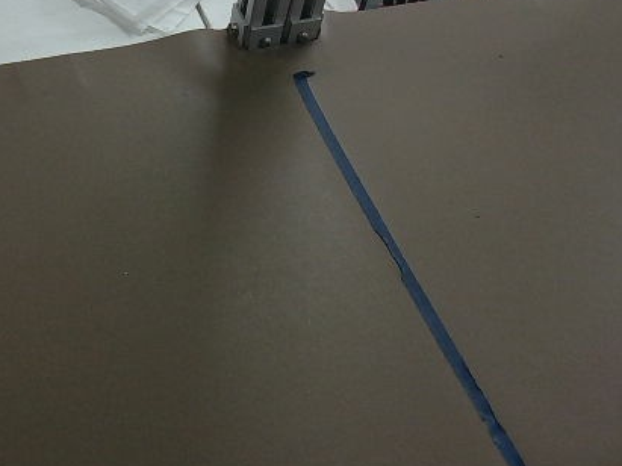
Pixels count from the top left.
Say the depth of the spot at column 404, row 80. Maybe 0.565 metres.
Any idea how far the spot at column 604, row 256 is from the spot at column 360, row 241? Roughly 0.177 metres.
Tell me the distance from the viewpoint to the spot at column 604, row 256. I'd estimate 0.511 metres.
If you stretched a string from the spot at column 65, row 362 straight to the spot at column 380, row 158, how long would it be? It comes to 0.259 metres.
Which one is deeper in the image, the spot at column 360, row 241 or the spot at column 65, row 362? The spot at column 360, row 241 is more distant.
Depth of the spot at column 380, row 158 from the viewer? Approximately 0.515 metres.
